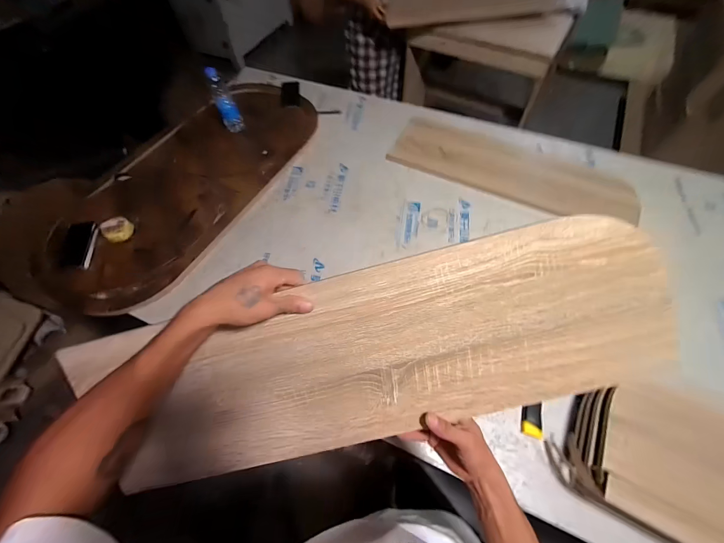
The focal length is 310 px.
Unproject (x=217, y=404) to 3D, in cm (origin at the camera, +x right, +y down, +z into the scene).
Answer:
(-20.2, 18.5, 42.6)

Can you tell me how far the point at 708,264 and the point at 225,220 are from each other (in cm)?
150.0

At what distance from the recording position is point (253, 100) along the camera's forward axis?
1194 mm

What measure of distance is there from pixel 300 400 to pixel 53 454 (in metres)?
0.243

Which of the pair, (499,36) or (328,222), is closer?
(328,222)

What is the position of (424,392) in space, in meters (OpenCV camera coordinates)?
(0.084, 0.163, 0.413)

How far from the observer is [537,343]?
396 millimetres

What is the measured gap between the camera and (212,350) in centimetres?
41.1

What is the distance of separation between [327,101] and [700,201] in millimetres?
1336

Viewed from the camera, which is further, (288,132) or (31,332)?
(31,332)

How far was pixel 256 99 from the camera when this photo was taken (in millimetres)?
1196

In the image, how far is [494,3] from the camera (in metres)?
1.277

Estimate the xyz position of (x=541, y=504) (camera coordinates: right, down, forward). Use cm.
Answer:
(36.3, 47.4, 62.2)

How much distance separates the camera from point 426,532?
416 millimetres

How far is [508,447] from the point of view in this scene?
0.663 m

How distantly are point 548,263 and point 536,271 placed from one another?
1.5 cm

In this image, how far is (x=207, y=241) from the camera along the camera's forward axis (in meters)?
0.919

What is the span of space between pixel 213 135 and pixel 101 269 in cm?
57.7

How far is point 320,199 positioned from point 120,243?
608 mm

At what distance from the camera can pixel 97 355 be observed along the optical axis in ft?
1.371

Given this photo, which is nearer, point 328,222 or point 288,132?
point 328,222

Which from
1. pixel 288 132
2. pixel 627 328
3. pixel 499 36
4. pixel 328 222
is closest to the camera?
pixel 627 328

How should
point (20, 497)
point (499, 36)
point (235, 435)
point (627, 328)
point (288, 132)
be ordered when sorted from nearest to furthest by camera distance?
point (20, 497) < point (627, 328) < point (235, 435) < point (288, 132) < point (499, 36)
